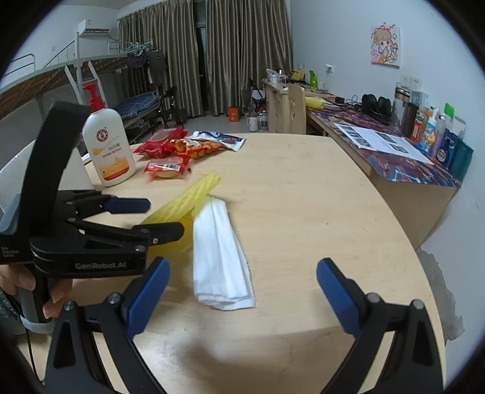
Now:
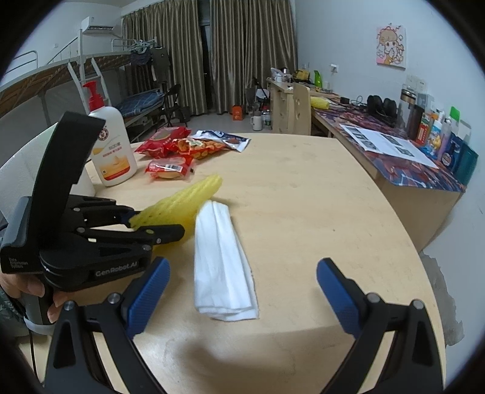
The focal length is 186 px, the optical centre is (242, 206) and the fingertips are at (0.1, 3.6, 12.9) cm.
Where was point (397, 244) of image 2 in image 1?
[393, 241]
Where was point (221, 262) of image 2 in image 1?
[219, 254]
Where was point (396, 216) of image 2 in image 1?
[391, 212]
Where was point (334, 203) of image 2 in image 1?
[329, 199]
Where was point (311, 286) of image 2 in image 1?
[309, 281]
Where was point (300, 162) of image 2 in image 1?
[296, 161]
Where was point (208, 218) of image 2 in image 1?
[206, 213]
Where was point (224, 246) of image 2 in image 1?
[222, 239]
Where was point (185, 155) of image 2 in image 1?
[182, 155]
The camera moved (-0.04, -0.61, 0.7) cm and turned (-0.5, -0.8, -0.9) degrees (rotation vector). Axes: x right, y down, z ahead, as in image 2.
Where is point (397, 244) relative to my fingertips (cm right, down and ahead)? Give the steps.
In image 1: (393, 241)
Lens distortion: too large to triangulate
Depth ≈ 17.5 cm
Right of the camera ≈ 20.0 cm
Down from the camera ≈ 4.9 cm
From the fingertips = (right, down, depth) - fingertips = (20.0, 4.9, 17.5) - (0.1, 3.6, 12.9) = (19.9, 1.3, 4.6) cm
Would the fingertips close on that exact spot? no
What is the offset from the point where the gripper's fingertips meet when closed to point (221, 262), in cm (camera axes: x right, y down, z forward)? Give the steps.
In image 1: (219, 254)
Lens distortion: small
Corrected for the turn = (219, 254) rotated by (0.5, 0.8, 0.9) degrees = (221, 252)
Parallax in y = 252 - 262 = -10 px
Pixels from centre = 252 - 206 = 46 px
Depth = (focal length · move down - pixels from centre · move ahead) / parallax = (186 · (-0.61) - 46 · 0.7) / (-10) = (-113.46 - 32.2) / (-10) = -145.66 / (-10) = 14.6 cm
Right of the camera = (x - centre x) · depth / focal length = (221 - 242) · 14.6 / 186 = -1.6 cm
Down from the camera = (y - centre y) · depth / focal length = (262 - 206) · 14.6 / 186 = 4.4 cm
From the fingertips = (right, down, depth) - fingertips = (-1.6, 4.4, 14.6) - (0.1, 3.6, 12.9) = (-1.7, 0.8, 1.7) cm
Would the fingertips close on that exact spot? maybe
